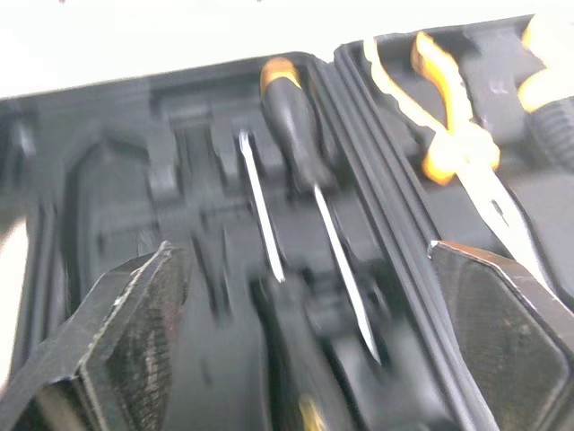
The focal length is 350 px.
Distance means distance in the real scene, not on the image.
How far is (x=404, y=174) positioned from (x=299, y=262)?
0.209 ft

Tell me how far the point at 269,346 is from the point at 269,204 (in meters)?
0.06

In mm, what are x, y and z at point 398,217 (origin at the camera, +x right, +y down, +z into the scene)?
(48, 0, 153)

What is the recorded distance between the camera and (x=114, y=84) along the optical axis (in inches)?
7.47

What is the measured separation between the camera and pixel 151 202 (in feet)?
0.56

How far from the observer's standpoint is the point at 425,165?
0.17m

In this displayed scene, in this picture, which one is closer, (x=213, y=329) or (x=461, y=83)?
(x=213, y=329)

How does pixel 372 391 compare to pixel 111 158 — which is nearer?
pixel 372 391

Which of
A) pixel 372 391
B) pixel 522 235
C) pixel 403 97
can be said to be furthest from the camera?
pixel 403 97

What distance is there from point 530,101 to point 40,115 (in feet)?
0.87

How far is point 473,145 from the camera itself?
173mm

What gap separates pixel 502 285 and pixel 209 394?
10.1 cm

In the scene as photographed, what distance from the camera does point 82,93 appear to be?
0.19m

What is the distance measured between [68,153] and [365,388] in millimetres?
170

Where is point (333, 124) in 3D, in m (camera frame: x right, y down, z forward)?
(0.023, -0.047, 0.178)

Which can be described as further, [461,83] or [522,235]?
[461,83]

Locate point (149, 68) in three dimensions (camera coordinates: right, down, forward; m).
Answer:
(-0.093, -0.100, 0.236)

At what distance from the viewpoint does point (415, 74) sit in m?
0.21

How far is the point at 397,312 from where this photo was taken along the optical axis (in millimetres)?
138

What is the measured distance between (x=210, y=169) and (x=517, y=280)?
0.469 ft

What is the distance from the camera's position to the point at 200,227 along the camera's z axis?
16.2 centimetres

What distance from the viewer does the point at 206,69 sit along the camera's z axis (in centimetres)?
19.6

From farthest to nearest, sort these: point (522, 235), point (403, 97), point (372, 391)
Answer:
point (403, 97)
point (522, 235)
point (372, 391)
